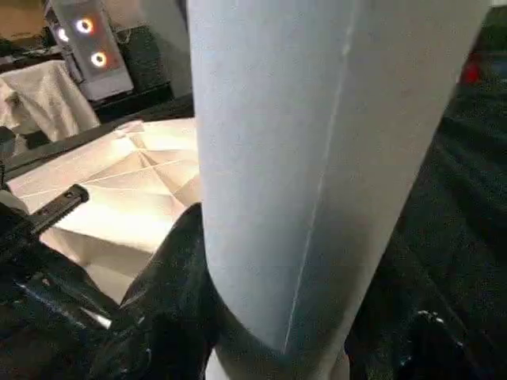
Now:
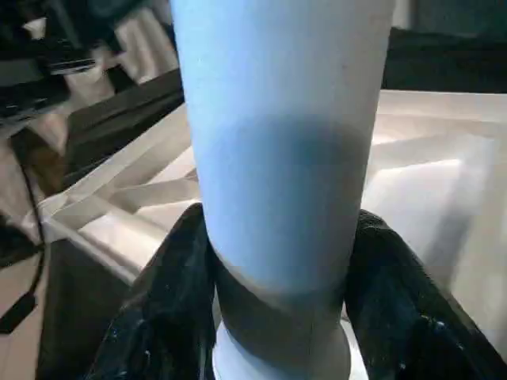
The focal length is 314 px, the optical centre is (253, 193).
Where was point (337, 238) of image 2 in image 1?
on the gripper
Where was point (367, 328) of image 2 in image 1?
on the gripper
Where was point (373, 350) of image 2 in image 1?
on the gripper
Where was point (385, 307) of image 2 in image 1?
on the gripper
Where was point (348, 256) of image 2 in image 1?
on the gripper
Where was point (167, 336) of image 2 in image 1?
on the gripper
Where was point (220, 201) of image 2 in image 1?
moved
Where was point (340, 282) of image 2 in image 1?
on the gripper
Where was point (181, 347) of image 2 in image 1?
on the gripper
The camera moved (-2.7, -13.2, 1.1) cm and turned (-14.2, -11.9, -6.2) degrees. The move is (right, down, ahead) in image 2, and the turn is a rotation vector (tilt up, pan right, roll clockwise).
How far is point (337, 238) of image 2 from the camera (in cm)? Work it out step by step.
Match in image 1: it moves with the camera, so can't triangulate
Depth: about 7.4 cm
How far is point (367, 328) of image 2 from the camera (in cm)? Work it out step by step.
Match in image 1: it moves with the camera, so can't triangulate
Depth: about 7.8 cm
